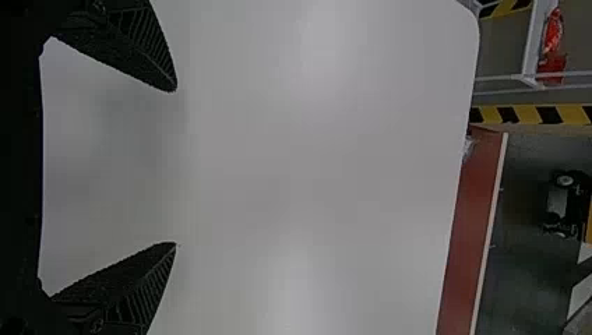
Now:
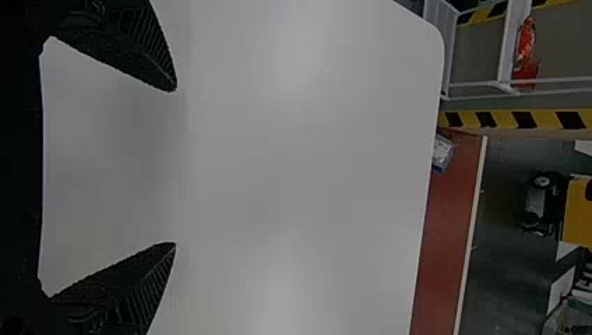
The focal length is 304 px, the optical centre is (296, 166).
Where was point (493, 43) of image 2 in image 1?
[517, 37]
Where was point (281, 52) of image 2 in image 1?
[328, 31]
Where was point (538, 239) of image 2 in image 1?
[559, 240]
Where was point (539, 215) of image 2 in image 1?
[561, 215]
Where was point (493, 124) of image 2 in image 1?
[515, 120]
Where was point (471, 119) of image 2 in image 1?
[492, 114]
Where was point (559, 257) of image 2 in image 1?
[581, 259]
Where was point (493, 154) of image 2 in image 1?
[514, 151]
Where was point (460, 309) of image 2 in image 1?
[476, 308]
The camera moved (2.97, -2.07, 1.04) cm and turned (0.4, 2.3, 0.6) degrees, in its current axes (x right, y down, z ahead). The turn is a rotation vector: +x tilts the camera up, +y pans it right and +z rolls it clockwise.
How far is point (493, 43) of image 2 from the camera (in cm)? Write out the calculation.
Same point in image 1: (517, 37)
Lens distortion: small
Without the rotation = (517, 37) rotated by (-0.4, -2.3, -0.6) degrees = (497, 41)
Shift in x = 497 - 493 = 4 px, too small to triangulate
Estimated depth ≈ 173.4 cm
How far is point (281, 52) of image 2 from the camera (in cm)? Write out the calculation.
Same point in image 1: (328, 31)
Lens distortion: small
Without the rotation = (328, 31) rotated by (-0.4, -2.3, -0.6) degrees = (314, 34)
Shift in x = 314 - 281 = 33 px
Pixels from centre = 314 - 296 = 18 px
Depth = (focal length · move right - pixels from centre · move ahead) / shift = (304 · 2.97 - 18 · 1.04) / 33 = (902.88 - 18.72) / 33 = 884.16 / 33 = 26.8 cm
